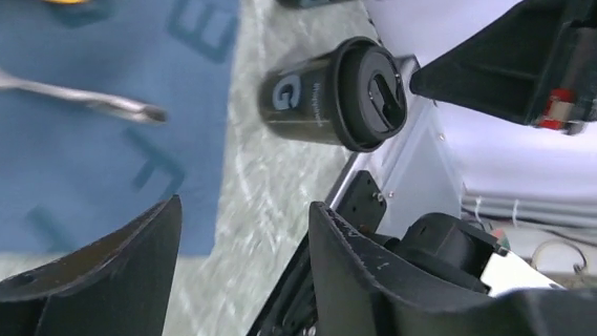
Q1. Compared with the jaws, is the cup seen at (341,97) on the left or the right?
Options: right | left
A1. right

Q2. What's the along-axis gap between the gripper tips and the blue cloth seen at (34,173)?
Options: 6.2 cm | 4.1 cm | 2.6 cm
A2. 6.2 cm

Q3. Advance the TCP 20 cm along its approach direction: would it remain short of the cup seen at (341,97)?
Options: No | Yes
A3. No

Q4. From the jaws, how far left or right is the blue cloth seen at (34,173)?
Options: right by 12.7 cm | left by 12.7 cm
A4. left by 12.7 cm

